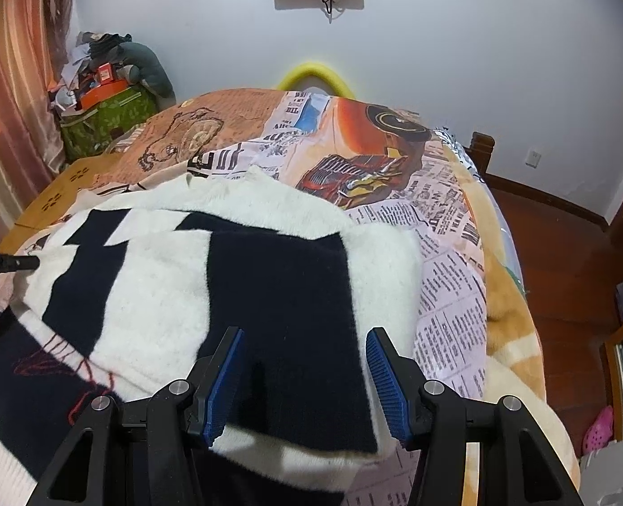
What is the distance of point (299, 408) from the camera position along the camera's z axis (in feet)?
0.41

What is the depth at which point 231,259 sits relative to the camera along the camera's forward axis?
0.19 metres

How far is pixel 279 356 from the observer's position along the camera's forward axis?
14.3 centimetres

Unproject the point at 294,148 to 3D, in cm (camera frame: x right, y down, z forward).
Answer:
(-2.2, -14.2, 35.8)

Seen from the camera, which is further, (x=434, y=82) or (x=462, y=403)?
(x=434, y=82)

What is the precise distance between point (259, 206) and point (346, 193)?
0.304 feet

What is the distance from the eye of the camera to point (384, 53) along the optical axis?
1.01 meters

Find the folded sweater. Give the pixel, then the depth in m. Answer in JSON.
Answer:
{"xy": [156, 293], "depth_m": 0.184}

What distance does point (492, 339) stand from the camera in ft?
0.62

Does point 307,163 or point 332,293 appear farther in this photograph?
point 307,163

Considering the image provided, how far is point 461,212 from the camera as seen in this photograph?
0.26 m

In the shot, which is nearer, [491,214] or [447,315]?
[447,315]

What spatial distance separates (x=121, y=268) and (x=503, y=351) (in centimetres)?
33.9

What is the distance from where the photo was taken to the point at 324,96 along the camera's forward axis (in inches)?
23.29

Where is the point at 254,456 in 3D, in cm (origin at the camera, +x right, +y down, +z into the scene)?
(-3.0, 10.9, 11.7)

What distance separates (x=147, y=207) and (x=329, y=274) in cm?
25.3

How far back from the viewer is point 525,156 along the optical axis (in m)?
1.14

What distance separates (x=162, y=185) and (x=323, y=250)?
11.13 inches
